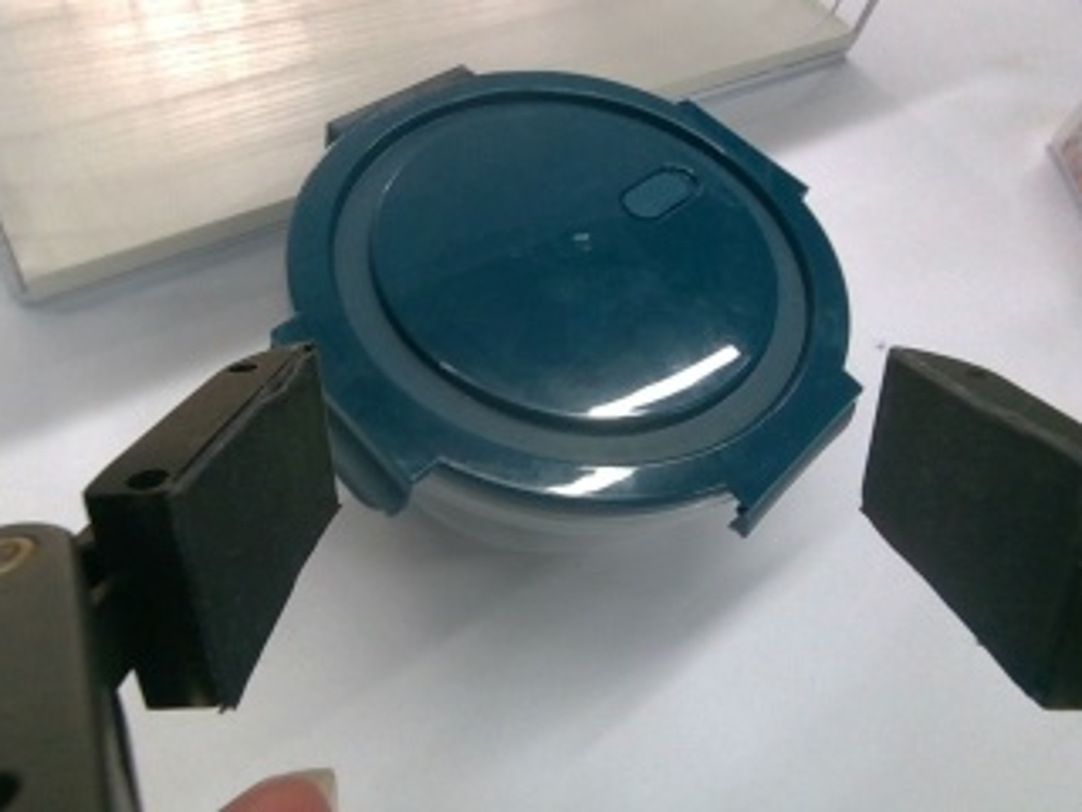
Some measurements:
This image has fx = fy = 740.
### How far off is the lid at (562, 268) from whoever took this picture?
Approx. 0.186m.

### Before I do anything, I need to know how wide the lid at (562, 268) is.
Approx. 0.141m.

